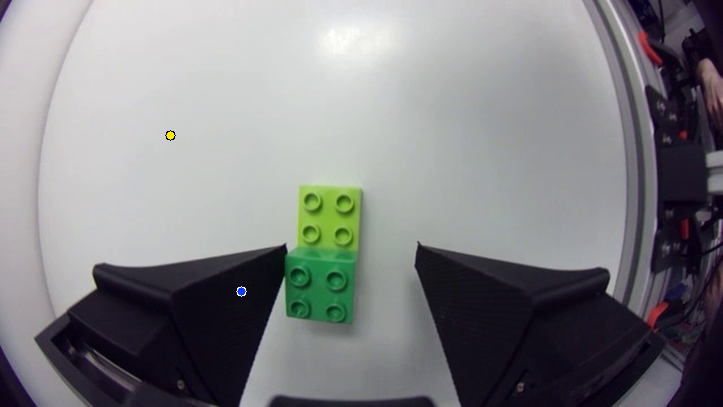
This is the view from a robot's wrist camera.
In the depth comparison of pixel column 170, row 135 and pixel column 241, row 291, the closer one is pixel column 241, row 291.
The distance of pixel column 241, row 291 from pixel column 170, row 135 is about six inches.
